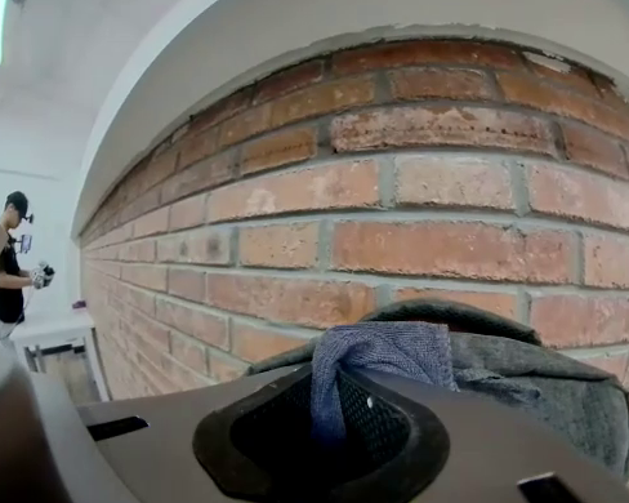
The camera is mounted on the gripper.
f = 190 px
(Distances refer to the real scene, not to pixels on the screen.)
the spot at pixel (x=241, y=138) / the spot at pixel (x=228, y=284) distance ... 0.199 metres.
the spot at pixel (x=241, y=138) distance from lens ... 0.249 metres.
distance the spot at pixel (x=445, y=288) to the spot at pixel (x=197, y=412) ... 0.173 metres.
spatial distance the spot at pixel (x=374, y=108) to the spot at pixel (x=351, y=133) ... 0.037 metres.
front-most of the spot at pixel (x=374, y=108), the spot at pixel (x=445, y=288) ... The spot at pixel (x=445, y=288).
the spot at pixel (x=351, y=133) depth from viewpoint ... 0.182 metres.
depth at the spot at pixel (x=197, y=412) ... 0.047 metres.
